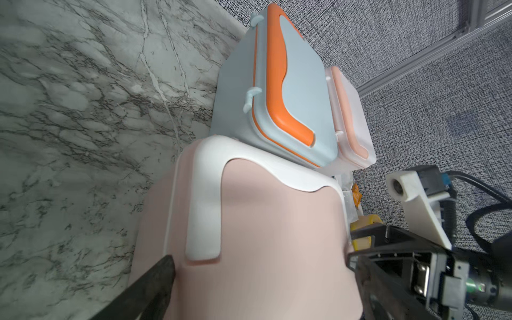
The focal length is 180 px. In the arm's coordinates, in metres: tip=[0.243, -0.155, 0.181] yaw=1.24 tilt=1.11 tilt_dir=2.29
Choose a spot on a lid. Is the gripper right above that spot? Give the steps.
Lid: pixel (351, 127)
Where the gripper would land: (242, 262)
Gap right in the picture ≈ 0.259 m
Gap up in the picture ≈ 0.210 m
Picture right, in the arm's axes = (cos(yaw), sin(yaw)) = (cos(1.24), sin(1.24)) = (0.325, 0.946)
Picture up, in the arm's axes = (-sin(yaw), cos(yaw)) = (-0.946, 0.325)
Move = gap right · picture right + gap up · picture up = 0.259 · (0.325, 0.946) + 0.210 · (-0.946, 0.325) = (-0.114, 0.313) m
New position = tip + move = (0.243, -0.155) + (-0.114, 0.313) = (0.129, 0.158) m
Distance to move = √((-0.114)² + 0.313²) = 0.333 m
Lined up (within 0.02 m)? 0.333 ≥ 0.02, so no
